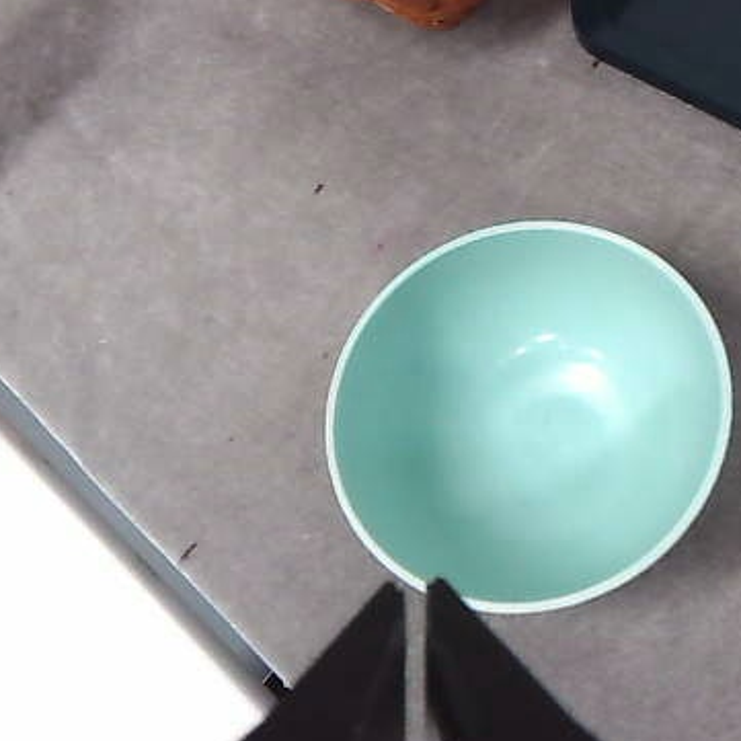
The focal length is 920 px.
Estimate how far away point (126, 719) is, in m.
0.341
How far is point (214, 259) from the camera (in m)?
0.398
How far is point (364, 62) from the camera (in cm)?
40.5
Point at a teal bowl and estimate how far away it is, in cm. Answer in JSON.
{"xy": [528, 411], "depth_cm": 32.5}
